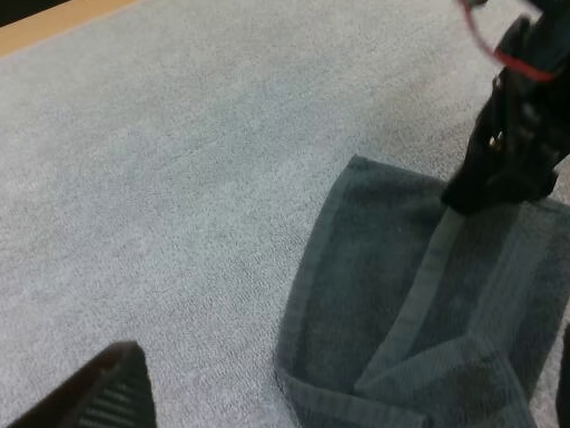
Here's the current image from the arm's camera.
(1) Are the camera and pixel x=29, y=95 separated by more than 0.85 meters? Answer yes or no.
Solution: no
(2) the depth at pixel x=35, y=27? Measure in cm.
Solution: It's 60.4 centimeters away.
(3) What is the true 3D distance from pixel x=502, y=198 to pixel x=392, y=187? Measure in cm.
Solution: Best guess: 9.9 centimeters.
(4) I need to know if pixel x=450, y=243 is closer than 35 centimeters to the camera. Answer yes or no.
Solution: no
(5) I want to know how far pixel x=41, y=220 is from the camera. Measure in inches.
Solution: I'd say 18.9 inches.
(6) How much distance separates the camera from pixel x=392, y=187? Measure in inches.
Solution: I'd estimate 19.3 inches.
